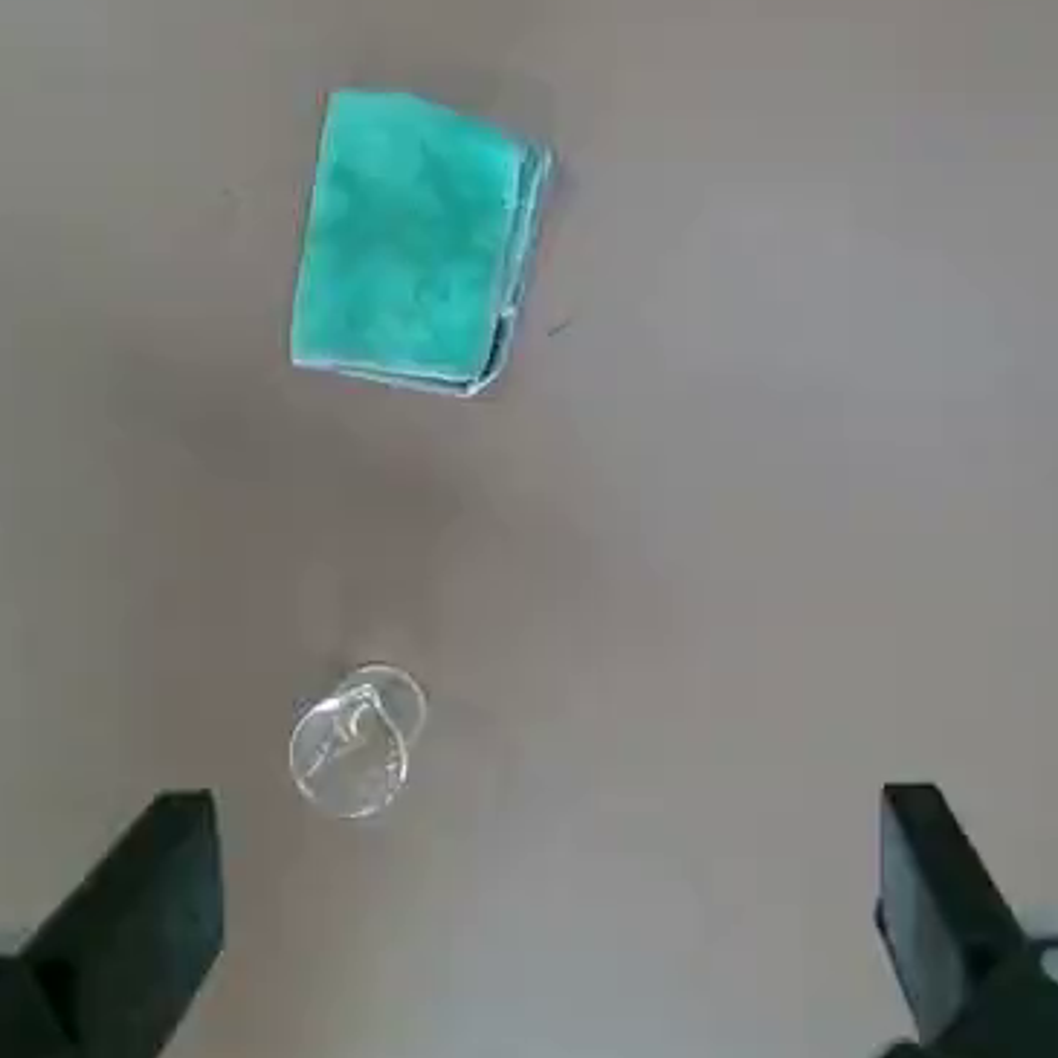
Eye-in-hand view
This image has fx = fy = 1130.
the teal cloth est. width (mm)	112
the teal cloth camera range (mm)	589
